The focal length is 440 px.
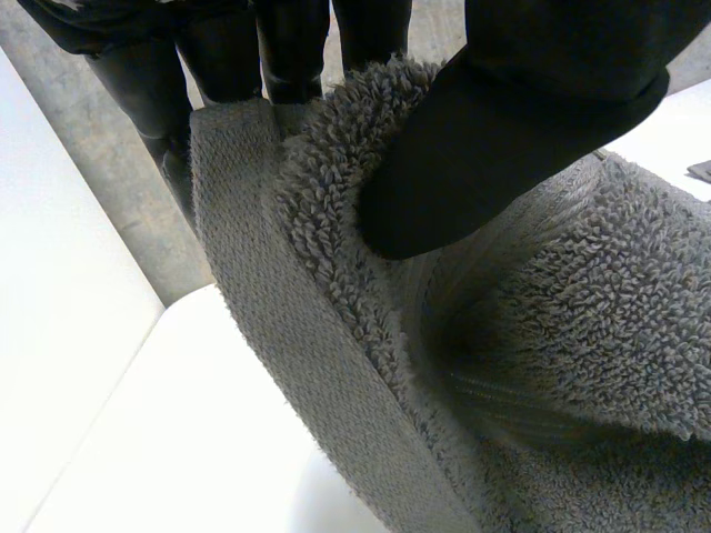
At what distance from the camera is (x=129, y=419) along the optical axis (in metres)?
0.434

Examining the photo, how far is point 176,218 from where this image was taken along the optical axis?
0.679 meters

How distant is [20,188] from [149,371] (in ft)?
0.839

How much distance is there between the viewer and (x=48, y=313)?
45.5 cm

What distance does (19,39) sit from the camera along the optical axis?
56.9 cm

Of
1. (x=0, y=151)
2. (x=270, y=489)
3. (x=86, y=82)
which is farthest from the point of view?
(x=86, y=82)

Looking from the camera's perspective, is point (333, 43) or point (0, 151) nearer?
point (0, 151)

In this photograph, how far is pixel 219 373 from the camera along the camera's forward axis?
17.93 inches

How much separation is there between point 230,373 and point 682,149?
575 mm

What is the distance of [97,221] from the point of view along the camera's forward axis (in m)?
0.623

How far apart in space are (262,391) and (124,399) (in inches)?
7.22

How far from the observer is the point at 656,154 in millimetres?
522

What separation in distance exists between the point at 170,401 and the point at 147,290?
0.962 feet

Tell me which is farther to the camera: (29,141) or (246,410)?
(29,141)

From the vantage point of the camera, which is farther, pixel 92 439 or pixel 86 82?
pixel 86 82

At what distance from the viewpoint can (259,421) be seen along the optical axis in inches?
14.35

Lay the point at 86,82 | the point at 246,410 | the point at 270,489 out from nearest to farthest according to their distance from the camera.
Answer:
the point at 270,489 < the point at 246,410 < the point at 86,82

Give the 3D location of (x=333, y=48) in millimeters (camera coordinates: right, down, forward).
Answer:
(-32, -316, 616)

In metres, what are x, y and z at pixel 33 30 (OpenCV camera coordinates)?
(-0.424, -0.316, 0.570)

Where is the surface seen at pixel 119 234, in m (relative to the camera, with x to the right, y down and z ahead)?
(-0.368, -0.055, 0.673)

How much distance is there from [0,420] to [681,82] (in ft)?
3.239

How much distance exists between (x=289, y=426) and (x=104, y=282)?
37.8 centimetres

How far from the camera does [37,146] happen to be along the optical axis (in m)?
0.555
